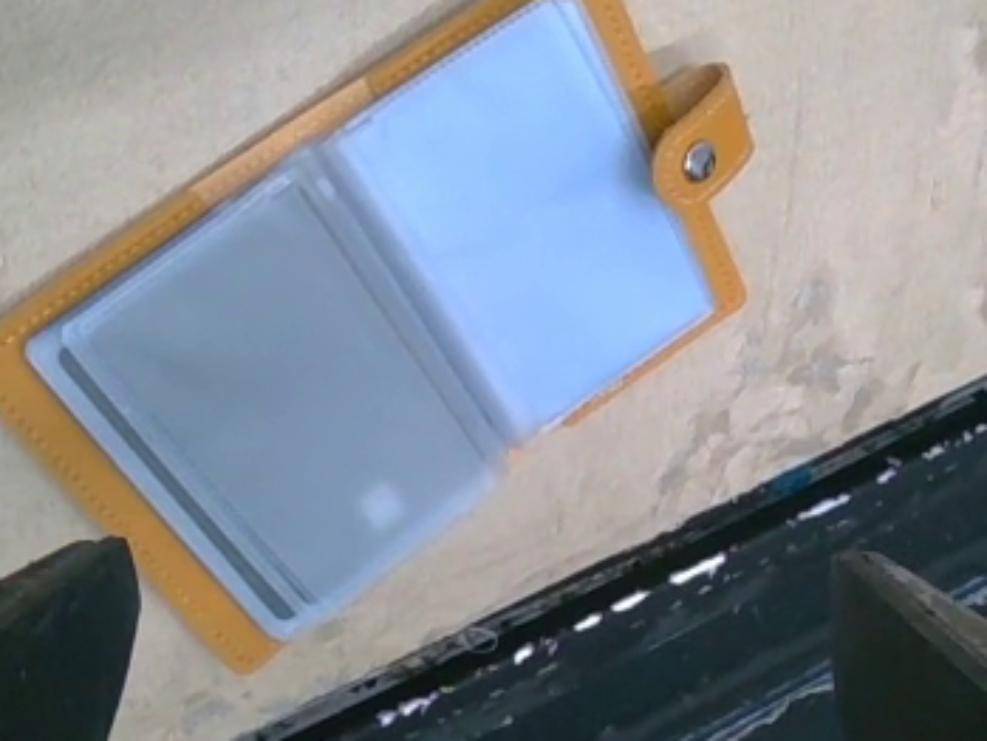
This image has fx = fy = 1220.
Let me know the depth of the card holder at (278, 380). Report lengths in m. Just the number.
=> 0.264
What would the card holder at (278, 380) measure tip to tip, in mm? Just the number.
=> 175
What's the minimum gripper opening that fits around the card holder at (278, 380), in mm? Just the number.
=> 94
